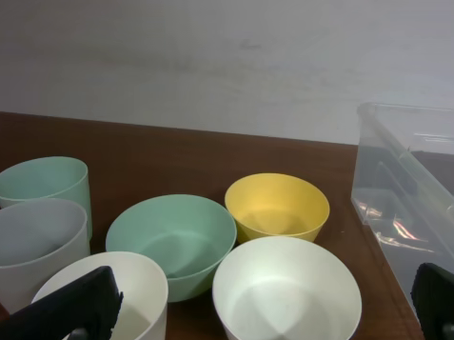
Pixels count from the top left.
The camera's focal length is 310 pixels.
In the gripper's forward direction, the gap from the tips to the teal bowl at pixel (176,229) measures 21.3 cm.
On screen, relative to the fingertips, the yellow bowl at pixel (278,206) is higher.
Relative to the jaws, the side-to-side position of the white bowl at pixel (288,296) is 1.9 cm right.
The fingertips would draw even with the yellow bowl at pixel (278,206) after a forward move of 27.7 cm.
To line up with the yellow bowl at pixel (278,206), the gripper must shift right.
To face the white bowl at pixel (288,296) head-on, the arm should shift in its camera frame down.
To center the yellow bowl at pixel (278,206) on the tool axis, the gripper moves 1.2 cm right and 14.8 cm down.
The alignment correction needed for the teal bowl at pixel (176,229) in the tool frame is 10.4 cm left and 13.8 cm down.
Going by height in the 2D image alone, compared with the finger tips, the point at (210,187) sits higher.
